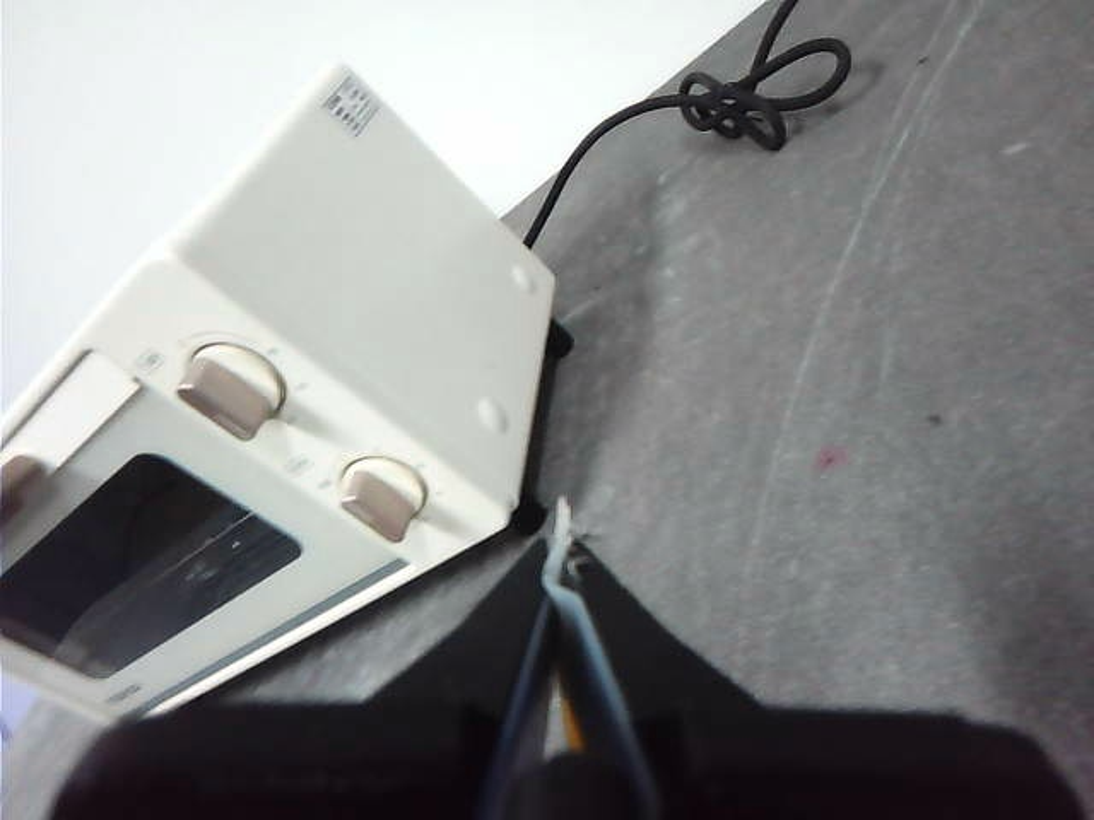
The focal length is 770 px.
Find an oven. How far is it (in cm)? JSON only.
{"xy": [376, 240], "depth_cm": 35.3}
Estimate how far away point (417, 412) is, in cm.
32.2
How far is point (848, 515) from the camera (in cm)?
25.2
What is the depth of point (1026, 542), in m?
0.206
